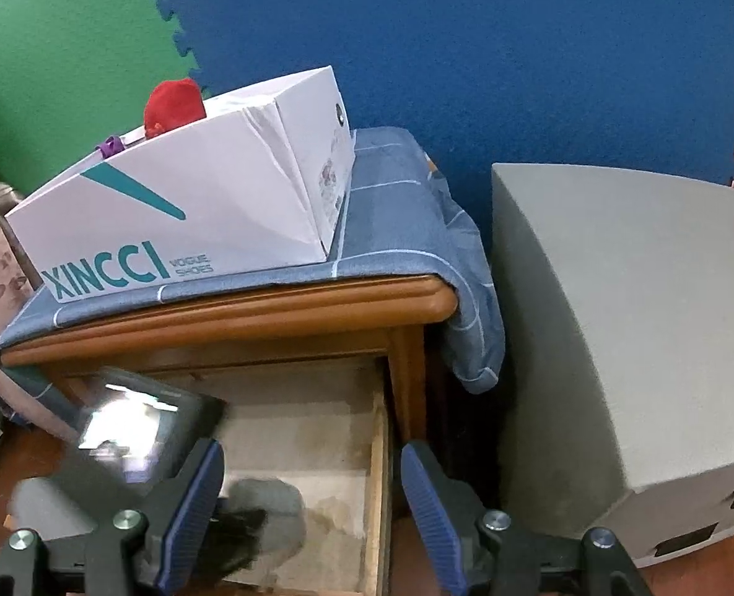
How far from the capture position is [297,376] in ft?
1.52

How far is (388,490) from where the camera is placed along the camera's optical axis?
283mm

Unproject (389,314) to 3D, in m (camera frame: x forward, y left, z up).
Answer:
(0.228, -0.014, -0.009)

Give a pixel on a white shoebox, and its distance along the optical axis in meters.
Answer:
(193, 206), 0.223 meters

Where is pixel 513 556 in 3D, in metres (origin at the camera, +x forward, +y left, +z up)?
(0.062, -0.033, -0.052)

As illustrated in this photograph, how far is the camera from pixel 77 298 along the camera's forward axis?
0.29m

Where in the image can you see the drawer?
[376, 471]

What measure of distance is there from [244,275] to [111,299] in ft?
0.40

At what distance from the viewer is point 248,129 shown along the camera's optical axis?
0.635 ft

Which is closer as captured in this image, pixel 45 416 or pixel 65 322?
pixel 65 322

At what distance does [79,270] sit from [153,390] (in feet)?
0.62

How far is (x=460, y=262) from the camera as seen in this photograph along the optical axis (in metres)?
0.26

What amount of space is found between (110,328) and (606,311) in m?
0.36

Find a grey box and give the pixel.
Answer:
[646, 348]

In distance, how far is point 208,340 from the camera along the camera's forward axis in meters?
0.24

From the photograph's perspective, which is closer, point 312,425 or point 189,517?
point 189,517

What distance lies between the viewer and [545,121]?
0.50 meters

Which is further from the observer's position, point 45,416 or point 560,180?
point 45,416

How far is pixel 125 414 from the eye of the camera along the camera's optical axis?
16.2 cm

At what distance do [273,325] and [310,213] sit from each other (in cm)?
7.4
